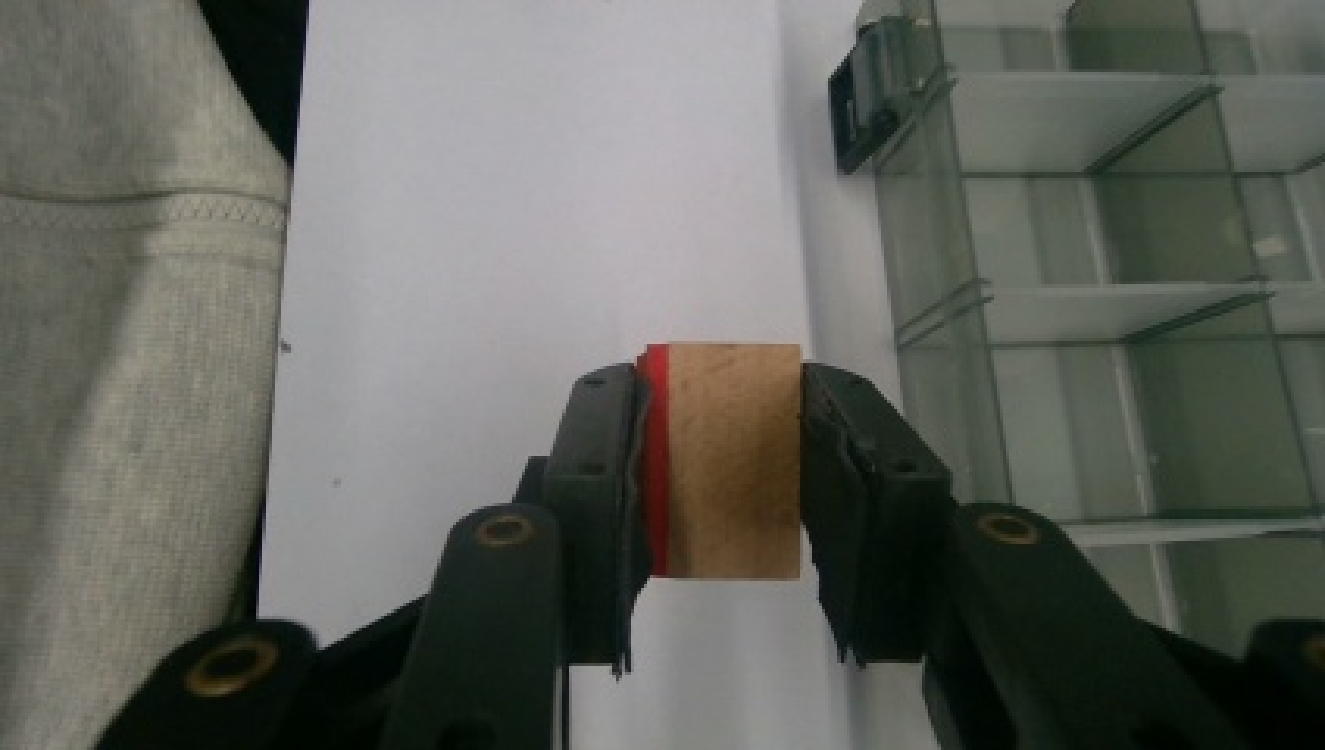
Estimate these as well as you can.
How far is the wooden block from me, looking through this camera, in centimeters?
8.6 cm
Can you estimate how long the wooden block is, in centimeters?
2.9 cm
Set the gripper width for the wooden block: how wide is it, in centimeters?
1.8 cm
